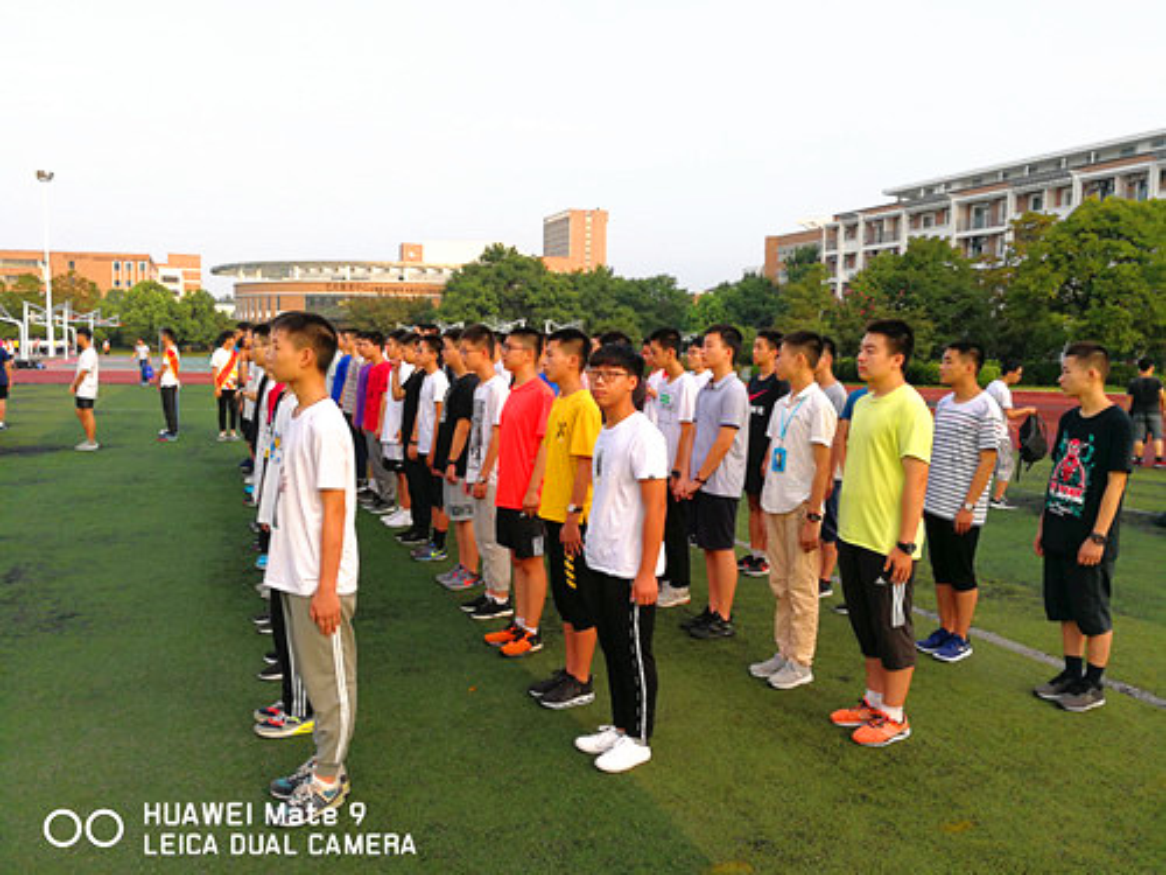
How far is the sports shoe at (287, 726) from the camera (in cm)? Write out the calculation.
Edge pixels: (253, 729), (313, 720)
Actual span across the view ≈ 25.5 cm
Span in pixels = √((313 - 253)² + (729 - 720)²) = 61 px
Focal length ≈ 910 px
Distance = focal length · actual span / span in pixels = 910 · 25.5 / 61 = 380.4 cm
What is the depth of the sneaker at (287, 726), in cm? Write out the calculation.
Edge pixels: (253, 729), (313, 720)
Actual span across the view ≈ 25.5 cm
Span in pixels = √((313 - 253)² + (729 - 720)²) = 61 px
Distance = focal length · actual span / span in pixels = 910 · 25.5 / 61 = 380.4 cm
